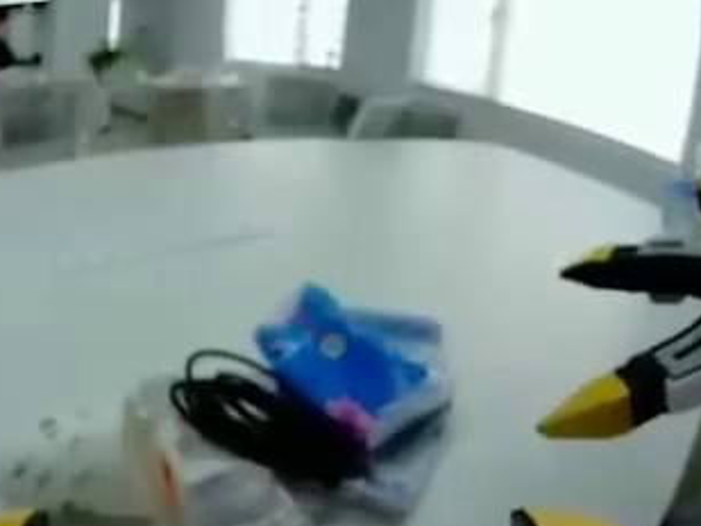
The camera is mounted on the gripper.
[request] Tell me the distance between pixel x=180, y=211 and pixel x=257, y=119. I need it in metres.
[reply] 1.98 metres
[request] How much more depth does pixel x=180, y=211 have than pixel x=78, y=418, in metres?
[reply] 0.48 metres
[request] By what amount is pixel x=223, y=7 deeper than pixel x=257, y=119, in metres?
[reply] 1.63 metres
